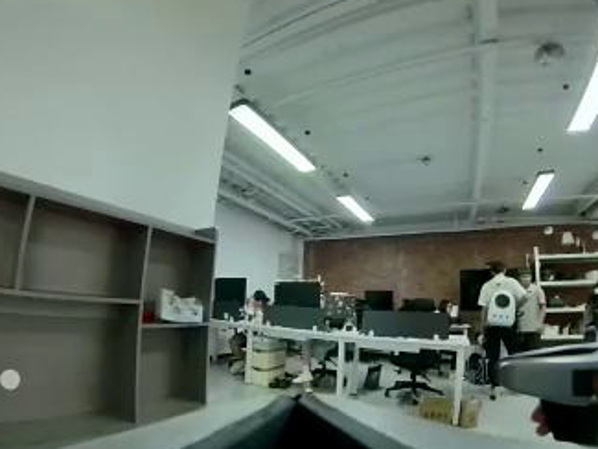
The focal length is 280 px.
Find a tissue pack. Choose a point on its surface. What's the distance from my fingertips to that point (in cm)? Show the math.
Where the fingertips would meet: pixel (317, 394), depth ≈ 11.0 cm
Tissue pack: pixel (179, 308), depth ≈ 79.8 cm
Ahead = object depth - fingertip depth = 79.8 - 11.0 = 68.8 cm
Right of the fingertips ≈ -37.0 cm
Down from the fingertips ≈ 7.3 cm
Total distance = √(ahead² + right² + down²) = √(68.8² + (-37.0)² + 7.3²) = 78.5 cm
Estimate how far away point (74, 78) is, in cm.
58.4
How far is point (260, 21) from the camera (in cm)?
151.7
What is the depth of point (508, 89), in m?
1.826
